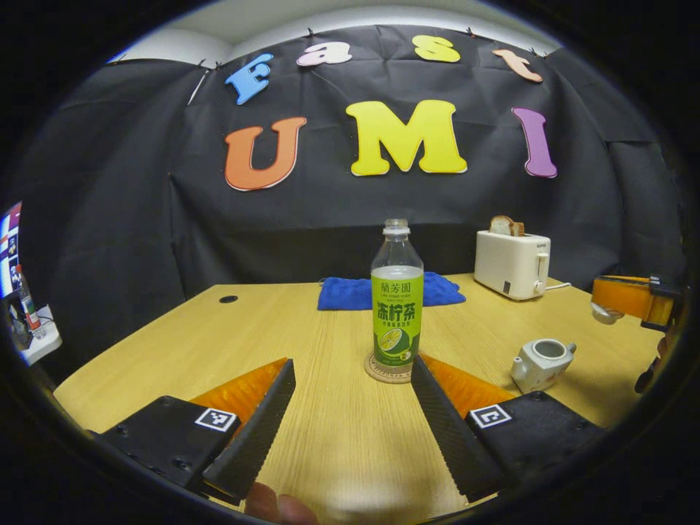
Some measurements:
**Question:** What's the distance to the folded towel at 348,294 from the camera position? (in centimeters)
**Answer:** 54.0

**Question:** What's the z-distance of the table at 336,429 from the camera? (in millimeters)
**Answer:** 171

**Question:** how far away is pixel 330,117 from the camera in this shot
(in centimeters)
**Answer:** 60.2

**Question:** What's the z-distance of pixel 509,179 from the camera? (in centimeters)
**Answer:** 55.3

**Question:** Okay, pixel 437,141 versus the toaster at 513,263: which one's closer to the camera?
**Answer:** toaster at 513,263

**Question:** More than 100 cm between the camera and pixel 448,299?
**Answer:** No

